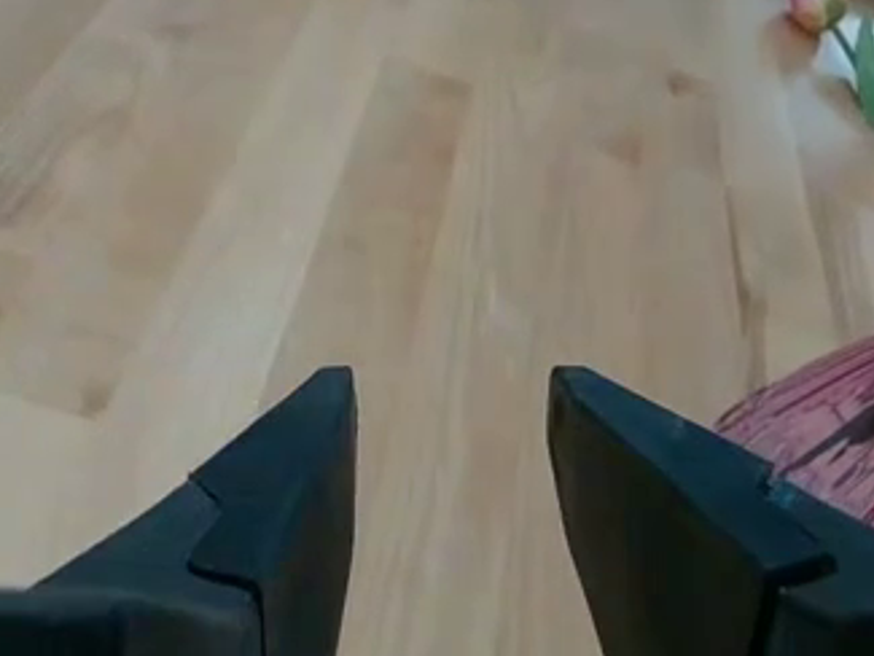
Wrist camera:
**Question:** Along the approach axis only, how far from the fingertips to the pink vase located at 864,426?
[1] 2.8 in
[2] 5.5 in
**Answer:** 2

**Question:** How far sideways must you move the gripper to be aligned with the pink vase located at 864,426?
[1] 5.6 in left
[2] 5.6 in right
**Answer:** 2

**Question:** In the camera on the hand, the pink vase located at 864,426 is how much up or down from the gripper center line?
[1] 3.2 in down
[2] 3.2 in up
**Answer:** 1

